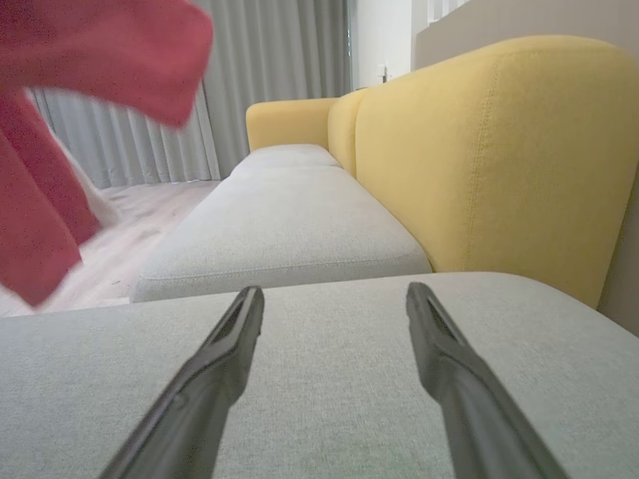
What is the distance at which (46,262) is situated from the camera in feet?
0.563

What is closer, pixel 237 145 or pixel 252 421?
pixel 252 421

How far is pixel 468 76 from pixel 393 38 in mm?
1604

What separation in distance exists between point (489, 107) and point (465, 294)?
30.3 centimetres

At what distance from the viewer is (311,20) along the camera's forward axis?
10.934ft

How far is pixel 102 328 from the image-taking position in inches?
14.93

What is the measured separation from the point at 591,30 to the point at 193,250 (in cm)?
86.6

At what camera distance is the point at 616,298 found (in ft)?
2.056

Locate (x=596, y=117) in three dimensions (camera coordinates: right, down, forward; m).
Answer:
(0.415, -0.184, 0.523)

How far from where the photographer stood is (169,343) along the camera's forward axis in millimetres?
335

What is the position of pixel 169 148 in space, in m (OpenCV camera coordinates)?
(-1.449, -0.879, 3.533)

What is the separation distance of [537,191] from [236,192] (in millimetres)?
795

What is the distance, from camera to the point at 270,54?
3.385 metres

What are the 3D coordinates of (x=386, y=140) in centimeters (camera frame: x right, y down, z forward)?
(19.1, -28.4, 103.5)

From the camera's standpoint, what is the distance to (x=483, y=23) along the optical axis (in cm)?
108.2

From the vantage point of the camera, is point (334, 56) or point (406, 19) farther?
point (334, 56)

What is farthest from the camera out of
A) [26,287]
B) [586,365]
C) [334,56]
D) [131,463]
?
[334,56]

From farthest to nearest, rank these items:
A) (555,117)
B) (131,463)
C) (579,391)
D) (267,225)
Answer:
(267,225) > (555,117) > (579,391) > (131,463)

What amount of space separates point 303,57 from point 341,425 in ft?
12.021

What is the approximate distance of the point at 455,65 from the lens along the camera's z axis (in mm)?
667

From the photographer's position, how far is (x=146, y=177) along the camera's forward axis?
359.4 cm

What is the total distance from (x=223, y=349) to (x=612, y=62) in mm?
693
